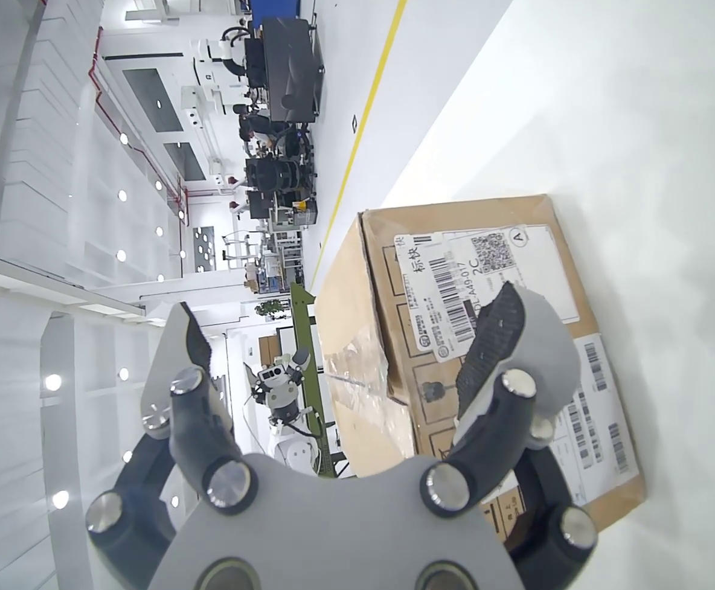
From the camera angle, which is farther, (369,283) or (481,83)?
(481,83)

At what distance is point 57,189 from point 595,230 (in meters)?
5.58

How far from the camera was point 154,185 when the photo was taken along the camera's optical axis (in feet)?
19.05

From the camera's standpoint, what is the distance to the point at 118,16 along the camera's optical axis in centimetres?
396.7

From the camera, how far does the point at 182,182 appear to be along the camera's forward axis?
6.32m

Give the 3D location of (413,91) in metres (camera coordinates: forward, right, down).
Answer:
(1.477, 0.298, -1.101)

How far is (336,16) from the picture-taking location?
8.062 ft

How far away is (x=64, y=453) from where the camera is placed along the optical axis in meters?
3.39

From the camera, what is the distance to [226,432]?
0.07 metres

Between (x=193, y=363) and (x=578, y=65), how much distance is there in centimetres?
28.8

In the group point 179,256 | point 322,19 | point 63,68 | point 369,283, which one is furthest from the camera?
point 179,256

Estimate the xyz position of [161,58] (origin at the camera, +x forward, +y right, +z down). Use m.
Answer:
(4.468, -3.427, -4.121)

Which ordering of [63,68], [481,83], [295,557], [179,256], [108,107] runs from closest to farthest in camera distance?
[295,557], [481,83], [63,68], [108,107], [179,256]

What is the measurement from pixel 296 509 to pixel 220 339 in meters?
7.01

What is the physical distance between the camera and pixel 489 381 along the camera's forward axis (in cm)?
7.3

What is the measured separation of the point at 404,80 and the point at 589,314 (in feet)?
5.98

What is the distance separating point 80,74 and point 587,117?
21.057 ft

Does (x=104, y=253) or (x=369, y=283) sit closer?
(x=369, y=283)

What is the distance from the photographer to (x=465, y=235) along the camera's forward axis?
0.19m

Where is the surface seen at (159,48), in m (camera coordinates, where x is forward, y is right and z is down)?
(4.339, -3.386, -4.211)

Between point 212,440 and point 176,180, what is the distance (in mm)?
7869

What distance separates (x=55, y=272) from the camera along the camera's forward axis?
3.52 meters

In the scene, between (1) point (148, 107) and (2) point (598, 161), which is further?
(1) point (148, 107)
